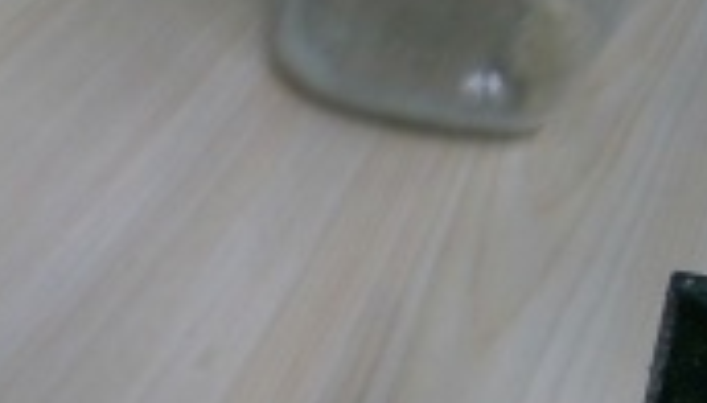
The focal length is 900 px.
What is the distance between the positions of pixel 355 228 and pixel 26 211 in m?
0.067

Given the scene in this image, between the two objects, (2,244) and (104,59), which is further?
(104,59)

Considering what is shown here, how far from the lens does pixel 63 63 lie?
19.6 cm

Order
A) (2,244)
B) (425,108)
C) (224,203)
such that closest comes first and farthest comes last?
(2,244)
(224,203)
(425,108)

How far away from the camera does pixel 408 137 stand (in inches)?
8.28

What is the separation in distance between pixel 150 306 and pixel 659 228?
11.5 cm

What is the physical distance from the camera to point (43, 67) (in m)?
0.194

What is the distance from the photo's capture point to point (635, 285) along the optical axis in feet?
0.655

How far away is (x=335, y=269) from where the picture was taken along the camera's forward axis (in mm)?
181

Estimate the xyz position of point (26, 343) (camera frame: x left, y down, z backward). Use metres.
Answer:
(0.058, 0.025, -0.151)

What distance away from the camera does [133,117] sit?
19.2cm

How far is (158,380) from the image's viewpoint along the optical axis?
0.154 m

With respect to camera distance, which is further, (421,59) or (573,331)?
(421,59)

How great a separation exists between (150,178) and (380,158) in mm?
52

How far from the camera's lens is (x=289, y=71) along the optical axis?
21.3 centimetres

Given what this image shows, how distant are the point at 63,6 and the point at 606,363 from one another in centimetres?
14.3

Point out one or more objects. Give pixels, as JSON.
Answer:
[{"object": "jug", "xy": [441, 6]}]

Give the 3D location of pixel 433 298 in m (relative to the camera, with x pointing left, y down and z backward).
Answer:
(-0.015, 0.019, -0.183)
